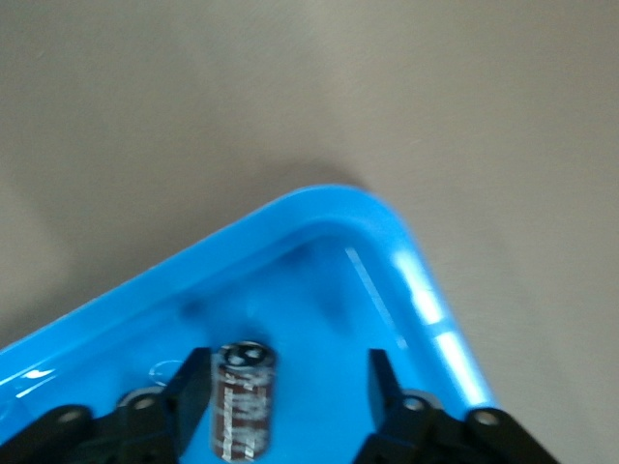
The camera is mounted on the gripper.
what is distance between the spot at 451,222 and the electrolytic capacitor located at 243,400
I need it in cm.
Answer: 11.7 cm
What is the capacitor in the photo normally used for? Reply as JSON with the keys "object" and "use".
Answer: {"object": "capacitor", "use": "storing and releasing electrical charge in a circuit"}
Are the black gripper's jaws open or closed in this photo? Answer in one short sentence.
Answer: The gripper's jaws are open.
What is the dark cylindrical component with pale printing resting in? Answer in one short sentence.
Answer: It is resting in a shiny blue plastic tray.
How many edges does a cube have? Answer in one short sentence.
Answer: A cube has twelve edges.
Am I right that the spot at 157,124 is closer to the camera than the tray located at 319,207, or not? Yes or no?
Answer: no
